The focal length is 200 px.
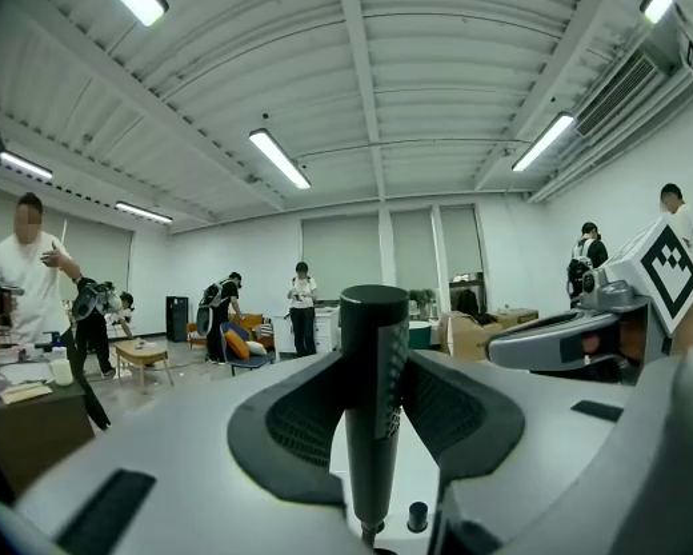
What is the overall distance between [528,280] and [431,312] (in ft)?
6.201

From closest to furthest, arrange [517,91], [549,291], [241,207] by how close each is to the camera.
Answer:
[517,91] → [549,291] → [241,207]

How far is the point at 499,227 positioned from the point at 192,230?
668.7 centimetres

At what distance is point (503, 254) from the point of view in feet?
9.495

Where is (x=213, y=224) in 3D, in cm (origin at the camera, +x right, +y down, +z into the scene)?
(-307.3, -113.5, 415.8)

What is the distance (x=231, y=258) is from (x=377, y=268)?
3.061 meters

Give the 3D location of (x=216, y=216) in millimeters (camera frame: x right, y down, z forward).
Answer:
(-2847, -1244, 3911)

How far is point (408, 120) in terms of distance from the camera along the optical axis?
1691 millimetres

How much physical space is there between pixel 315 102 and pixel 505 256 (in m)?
3.656

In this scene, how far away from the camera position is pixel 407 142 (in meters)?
1.803

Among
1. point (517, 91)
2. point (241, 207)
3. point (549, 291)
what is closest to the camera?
point (517, 91)

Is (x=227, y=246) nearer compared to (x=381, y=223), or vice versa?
(x=381, y=223)

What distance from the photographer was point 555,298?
8.504 ft

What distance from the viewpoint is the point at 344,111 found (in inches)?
62.82

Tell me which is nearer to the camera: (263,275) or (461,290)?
(461,290)

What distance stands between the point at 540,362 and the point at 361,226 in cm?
366.7

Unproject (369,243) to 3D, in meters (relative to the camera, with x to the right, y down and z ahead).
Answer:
(0.417, -0.613, 3.569)

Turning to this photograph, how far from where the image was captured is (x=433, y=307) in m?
3.307

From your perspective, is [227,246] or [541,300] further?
[227,246]

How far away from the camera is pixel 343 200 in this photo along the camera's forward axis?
3.377 meters

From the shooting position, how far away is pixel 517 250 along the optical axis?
9.259ft

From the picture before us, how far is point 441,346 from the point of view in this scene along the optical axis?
2887 mm

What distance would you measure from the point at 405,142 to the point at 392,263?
6.514 feet
